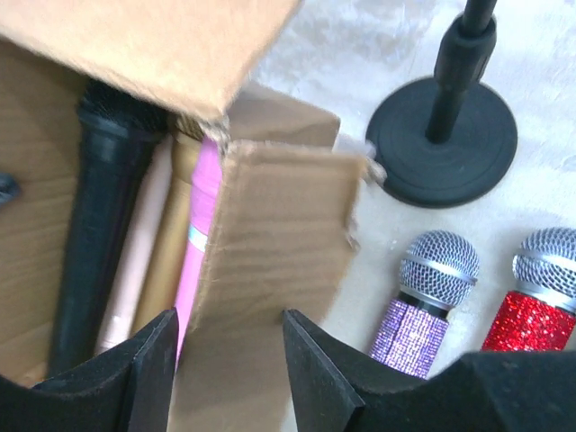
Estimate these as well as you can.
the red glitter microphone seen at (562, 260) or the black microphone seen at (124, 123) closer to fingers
black microphone
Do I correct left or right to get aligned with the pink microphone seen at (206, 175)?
left
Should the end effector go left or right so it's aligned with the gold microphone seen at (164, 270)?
left
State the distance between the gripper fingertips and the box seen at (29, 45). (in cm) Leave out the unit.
12
